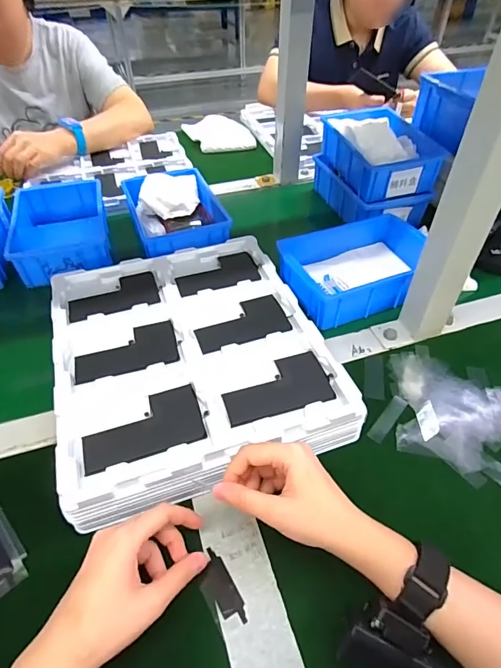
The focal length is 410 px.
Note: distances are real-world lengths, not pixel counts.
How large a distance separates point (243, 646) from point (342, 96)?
105.9 centimetres

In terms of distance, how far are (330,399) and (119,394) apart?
206mm

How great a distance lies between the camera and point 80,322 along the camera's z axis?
47.3cm

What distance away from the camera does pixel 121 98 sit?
0.91m

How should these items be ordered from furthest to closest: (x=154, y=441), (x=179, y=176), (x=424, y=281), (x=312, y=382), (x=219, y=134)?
(x=219, y=134)
(x=179, y=176)
(x=424, y=281)
(x=312, y=382)
(x=154, y=441)

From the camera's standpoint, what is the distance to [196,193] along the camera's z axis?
26.89 inches

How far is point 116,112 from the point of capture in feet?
2.85

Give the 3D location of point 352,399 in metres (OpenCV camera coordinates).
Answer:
(0.097, 0.062, 0.394)

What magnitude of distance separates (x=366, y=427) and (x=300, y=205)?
1.675 ft

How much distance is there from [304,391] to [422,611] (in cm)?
19.3

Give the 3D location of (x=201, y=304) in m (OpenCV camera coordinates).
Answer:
(-0.059, -0.036, 0.493)

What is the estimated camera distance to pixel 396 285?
527 millimetres

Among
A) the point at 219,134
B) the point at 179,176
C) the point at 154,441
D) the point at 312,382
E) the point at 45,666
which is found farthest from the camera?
the point at 219,134

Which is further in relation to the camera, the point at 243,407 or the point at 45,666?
the point at 243,407

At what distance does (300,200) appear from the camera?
0.80 metres

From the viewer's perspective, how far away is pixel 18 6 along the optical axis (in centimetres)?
80.0

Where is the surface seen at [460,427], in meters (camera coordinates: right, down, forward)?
(0.217, 0.096, 0.428)

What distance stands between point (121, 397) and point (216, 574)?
0.579 feet

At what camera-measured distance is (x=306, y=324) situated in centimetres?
46.4

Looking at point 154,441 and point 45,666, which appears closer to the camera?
point 45,666

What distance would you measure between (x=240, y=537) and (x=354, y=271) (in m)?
0.38

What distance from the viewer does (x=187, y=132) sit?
0.96 metres

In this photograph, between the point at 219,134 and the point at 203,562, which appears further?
the point at 219,134
